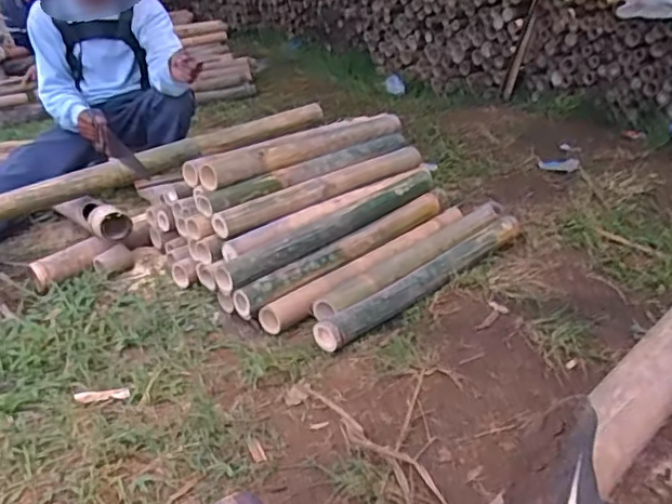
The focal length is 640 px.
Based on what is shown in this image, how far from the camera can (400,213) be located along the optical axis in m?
1.718

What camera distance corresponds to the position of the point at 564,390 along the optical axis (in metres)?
1.182

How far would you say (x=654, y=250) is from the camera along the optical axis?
1.703 m

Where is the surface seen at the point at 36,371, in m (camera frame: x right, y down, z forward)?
(-0.648, 0.259, 1.354)

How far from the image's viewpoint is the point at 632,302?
57.81 inches

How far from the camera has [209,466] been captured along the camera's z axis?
108.9 cm

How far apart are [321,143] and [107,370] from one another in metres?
0.862

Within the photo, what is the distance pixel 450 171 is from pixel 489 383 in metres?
1.356

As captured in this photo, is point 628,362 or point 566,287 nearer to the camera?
point 628,362

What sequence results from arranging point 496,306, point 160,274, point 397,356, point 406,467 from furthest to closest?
1. point 160,274
2. point 496,306
3. point 397,356
4. point 406,467

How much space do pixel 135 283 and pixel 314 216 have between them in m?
0.530

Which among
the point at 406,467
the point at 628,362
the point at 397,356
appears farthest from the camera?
the point at 397,356

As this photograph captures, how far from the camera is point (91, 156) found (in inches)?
88.03

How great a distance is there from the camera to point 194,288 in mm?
1654

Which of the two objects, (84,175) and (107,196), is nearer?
(84,175)

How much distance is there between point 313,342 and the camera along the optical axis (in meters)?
1.389

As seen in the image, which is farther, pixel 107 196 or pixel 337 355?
pixel 107 196

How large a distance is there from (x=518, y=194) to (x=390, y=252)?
793mm

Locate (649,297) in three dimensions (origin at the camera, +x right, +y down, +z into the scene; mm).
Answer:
(703, 103, 1475)

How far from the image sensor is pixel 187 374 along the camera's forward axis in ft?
4.414

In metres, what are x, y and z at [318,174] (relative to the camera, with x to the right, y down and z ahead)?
(-0.048, -0.209, 1.730)

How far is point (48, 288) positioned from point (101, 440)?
27.86 inches

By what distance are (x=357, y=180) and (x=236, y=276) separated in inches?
22.65
